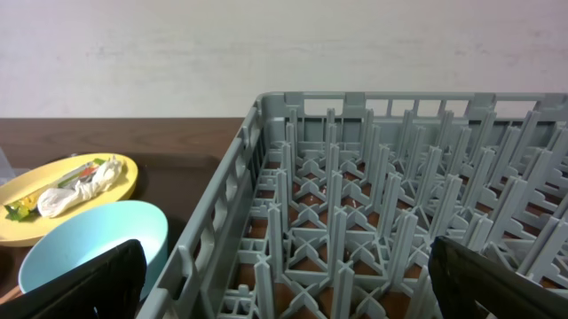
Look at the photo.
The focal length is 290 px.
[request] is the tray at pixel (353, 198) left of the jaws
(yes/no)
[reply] No.
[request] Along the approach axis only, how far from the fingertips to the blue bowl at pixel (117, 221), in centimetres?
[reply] 18.0 centimetres.
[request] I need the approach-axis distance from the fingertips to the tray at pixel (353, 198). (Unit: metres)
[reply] 0.249 metres.
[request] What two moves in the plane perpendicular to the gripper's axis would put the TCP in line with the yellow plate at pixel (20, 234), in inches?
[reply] 12.2 inches left; 6.0 inches down.
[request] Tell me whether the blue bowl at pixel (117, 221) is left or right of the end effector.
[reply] Left.
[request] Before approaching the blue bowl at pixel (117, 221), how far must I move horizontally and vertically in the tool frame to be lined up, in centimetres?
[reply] 17.9 centimetres left; 12.1 centimetres down.
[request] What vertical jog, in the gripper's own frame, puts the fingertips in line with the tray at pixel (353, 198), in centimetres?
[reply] 13.2 centimetres down.
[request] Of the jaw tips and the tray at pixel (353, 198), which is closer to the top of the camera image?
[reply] The tray at pixel (353, 198).
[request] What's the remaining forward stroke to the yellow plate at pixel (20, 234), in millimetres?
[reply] 197 millimetres.
